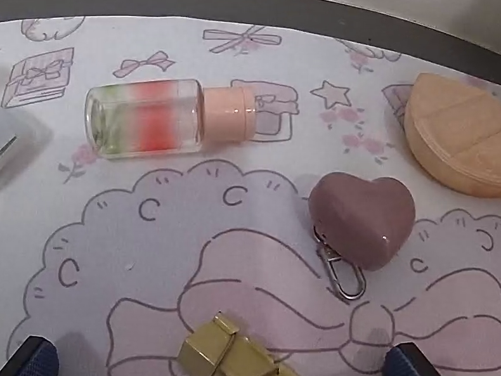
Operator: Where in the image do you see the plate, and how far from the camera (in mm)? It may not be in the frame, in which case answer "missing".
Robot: missing
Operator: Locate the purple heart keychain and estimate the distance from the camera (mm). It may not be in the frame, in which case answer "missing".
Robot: (x=363, y=217), 111 millimeters
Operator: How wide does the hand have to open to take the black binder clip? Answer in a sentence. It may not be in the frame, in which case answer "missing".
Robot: missing
